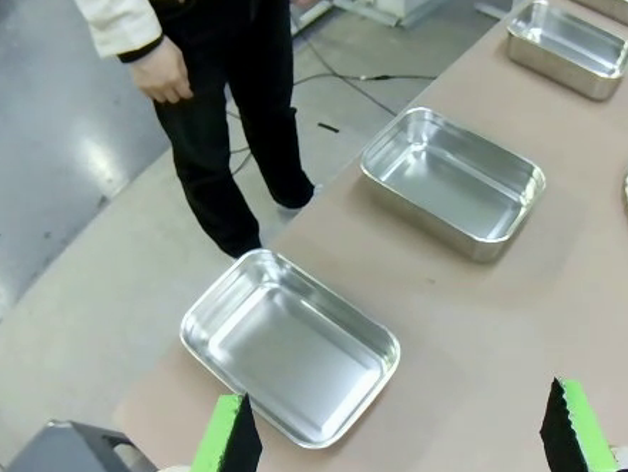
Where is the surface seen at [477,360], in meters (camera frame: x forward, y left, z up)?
(0.473, -0.158, -0.120)

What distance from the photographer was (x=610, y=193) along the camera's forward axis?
0.563m

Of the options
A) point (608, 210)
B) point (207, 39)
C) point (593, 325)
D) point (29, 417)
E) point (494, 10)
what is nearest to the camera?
point (593, 325)

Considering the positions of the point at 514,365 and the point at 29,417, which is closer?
the point at 514,365

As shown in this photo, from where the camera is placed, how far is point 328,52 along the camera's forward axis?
2.140 metres

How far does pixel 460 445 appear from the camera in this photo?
0.430m

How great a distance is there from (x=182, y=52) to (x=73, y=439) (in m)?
0.790

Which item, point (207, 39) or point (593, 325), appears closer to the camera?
point (593, 325)

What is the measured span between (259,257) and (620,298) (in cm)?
38.5

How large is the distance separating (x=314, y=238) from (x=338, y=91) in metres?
1.530

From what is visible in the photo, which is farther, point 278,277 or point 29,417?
point 29,417

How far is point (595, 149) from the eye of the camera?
0.604 metres

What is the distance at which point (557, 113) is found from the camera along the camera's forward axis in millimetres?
645

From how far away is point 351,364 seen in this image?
0.485 m

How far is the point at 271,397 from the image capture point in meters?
0.474

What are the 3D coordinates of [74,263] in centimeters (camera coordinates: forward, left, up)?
(172.8, 86.5, -8.8)

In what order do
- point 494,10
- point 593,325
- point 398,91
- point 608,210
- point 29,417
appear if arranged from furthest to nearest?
point 494,10 > point 398,91 > point 29,417 > point 608,210 > point 593,325

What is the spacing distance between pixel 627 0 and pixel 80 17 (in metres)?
2.893

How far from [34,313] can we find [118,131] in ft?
2.715

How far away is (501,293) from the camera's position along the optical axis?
1.670 ft

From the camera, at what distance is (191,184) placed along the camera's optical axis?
4.172 feet

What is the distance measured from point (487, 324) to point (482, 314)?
1.2 centimetres

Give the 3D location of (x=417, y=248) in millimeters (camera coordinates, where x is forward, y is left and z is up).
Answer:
(550, -112, -13)
